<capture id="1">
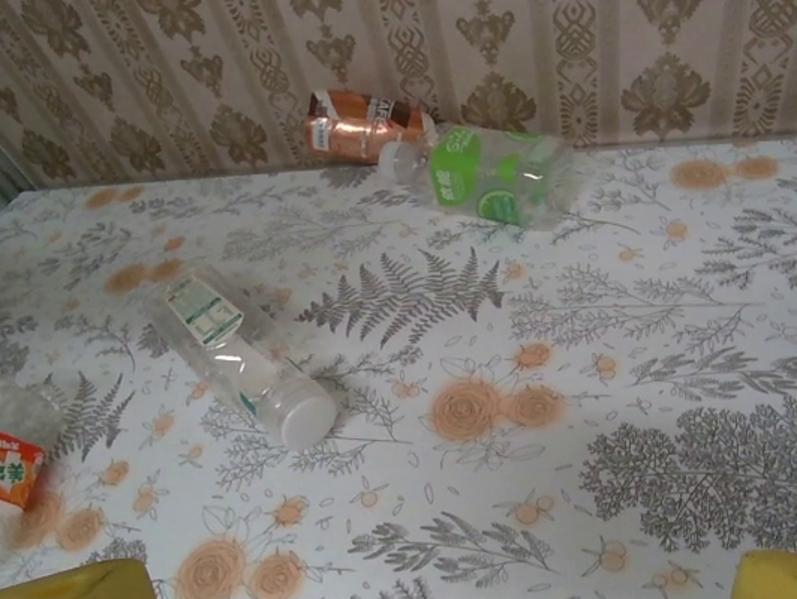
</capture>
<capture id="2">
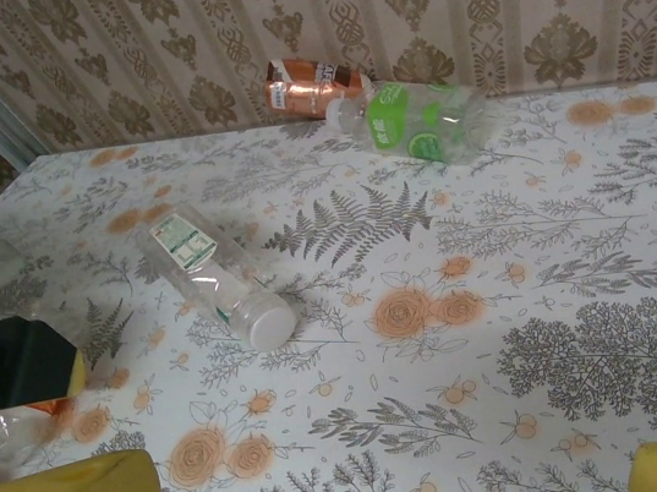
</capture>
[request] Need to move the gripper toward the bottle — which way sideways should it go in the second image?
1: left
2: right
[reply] 1
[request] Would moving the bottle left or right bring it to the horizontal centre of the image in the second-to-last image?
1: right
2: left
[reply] 1
